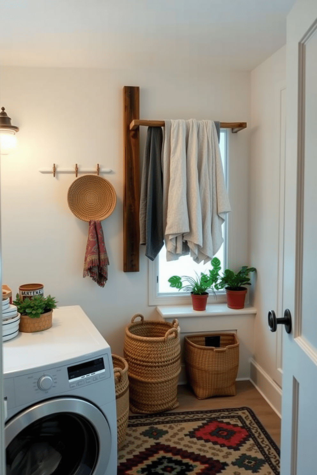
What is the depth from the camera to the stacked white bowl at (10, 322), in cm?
200.0
